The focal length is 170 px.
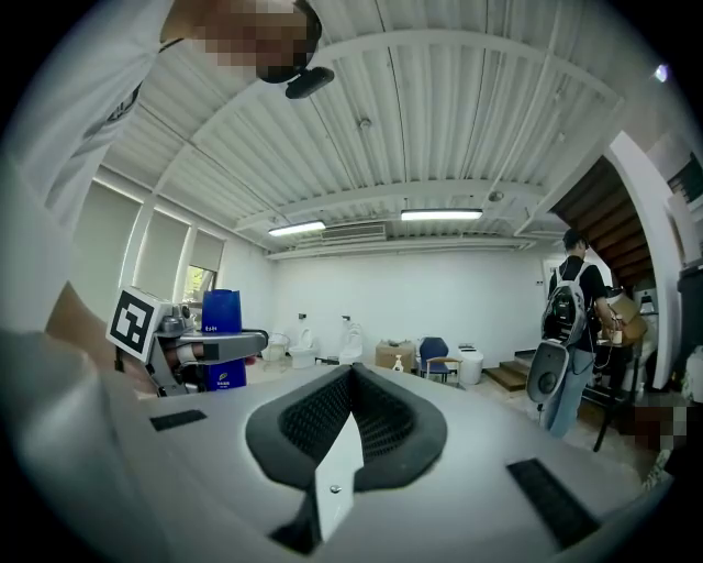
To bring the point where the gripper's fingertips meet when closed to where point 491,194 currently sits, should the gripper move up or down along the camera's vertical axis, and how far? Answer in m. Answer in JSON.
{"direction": "up", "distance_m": 1.053}

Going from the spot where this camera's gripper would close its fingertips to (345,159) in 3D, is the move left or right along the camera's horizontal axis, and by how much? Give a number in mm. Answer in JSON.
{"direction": "left", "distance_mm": 80}

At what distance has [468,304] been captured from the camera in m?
2.829

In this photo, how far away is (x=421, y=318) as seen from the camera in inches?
120.15

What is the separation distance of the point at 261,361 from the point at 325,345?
1440 mm

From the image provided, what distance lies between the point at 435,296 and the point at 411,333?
87.3cm

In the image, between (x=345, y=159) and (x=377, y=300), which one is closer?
(x=345, y=159)

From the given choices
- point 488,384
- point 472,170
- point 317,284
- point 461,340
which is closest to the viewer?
point 472,170

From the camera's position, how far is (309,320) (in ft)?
12.260

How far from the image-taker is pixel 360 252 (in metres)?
3.599

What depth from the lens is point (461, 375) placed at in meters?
2.217

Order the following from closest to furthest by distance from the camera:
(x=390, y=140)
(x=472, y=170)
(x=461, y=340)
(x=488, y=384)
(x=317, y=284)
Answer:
(x=390, y=140)
(x=472, y=170)
(x=488, y=384)
(x=461, y=340)
(x=317, y=284)

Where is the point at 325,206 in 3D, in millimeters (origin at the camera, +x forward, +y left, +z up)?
(2259, 395, 1078)

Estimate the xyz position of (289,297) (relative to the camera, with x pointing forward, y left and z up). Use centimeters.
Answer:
(402.1, 160.8, -42.3)

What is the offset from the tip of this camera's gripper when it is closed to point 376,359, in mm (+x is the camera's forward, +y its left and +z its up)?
(2366, -375, -1190)

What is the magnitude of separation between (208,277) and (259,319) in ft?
5.105

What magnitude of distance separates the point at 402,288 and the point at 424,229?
1.283 metres

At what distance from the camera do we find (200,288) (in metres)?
2.846

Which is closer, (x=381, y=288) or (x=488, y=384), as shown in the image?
(x=488, y=384)

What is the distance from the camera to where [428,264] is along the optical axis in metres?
3.198

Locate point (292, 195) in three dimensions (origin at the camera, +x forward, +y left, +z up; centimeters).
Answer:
(229.0, 92.2, 130.9)

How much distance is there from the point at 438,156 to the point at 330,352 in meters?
3.840

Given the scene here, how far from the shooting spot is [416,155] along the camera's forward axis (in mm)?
1514

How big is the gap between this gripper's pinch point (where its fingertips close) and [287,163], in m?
2.307

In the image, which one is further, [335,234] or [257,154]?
[335,234]

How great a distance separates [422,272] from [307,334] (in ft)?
9.010

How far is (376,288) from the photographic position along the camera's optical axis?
11.228 feet
